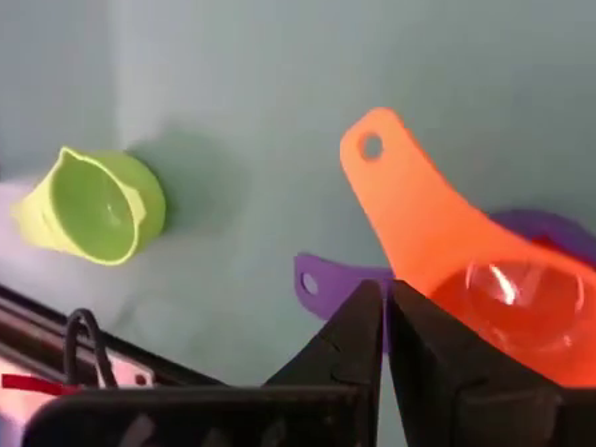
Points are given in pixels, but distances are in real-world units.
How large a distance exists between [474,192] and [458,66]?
5.5 cm

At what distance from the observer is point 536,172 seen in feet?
0.567

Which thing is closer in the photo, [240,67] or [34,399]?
[240,67]

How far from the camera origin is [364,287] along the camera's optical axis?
0.324ft

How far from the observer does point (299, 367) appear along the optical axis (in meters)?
0.064

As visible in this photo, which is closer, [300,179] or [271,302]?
[300,179]

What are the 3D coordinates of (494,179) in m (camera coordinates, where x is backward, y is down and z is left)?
(-0.181, -0.019, -0.086)

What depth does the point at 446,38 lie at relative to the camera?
170 mm

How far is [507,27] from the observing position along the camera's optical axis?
160 mm

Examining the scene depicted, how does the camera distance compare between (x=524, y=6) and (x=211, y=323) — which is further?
(x=211, y=323)

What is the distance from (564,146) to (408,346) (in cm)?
13.4

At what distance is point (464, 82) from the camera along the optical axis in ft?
0.568

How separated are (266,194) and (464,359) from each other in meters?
0.180

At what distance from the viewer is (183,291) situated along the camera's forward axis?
0.942ft

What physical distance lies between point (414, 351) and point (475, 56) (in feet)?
0.458

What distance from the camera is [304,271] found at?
242mm

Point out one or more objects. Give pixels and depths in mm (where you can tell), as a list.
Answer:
- purple cup (328,279): 237 mm
- orange cup (520,306)

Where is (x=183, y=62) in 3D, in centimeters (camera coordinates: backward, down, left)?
(-22.8, -8.3, 5.8)
